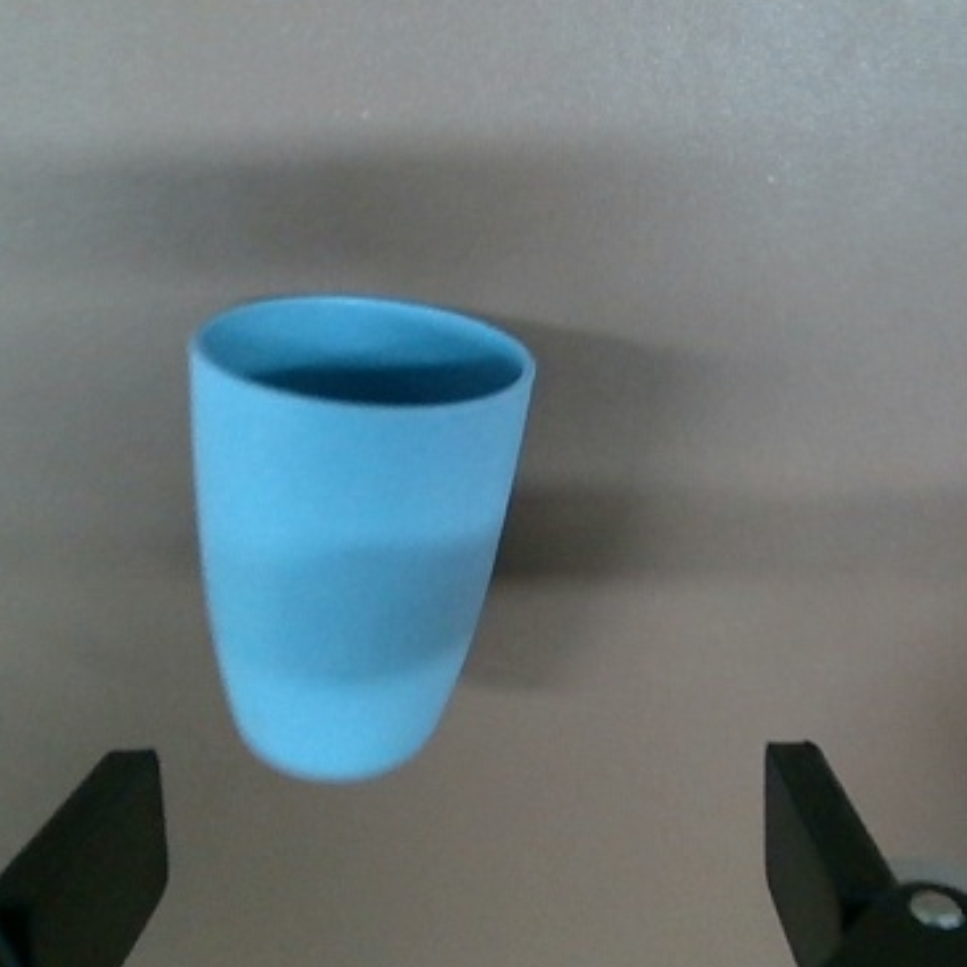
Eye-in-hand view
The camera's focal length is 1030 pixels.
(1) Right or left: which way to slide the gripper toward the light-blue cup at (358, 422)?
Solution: Left
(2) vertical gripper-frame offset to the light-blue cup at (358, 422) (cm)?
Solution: Up by 4.8 centimeters
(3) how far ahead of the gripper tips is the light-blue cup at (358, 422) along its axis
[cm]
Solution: Approx. 5.2 centimeters
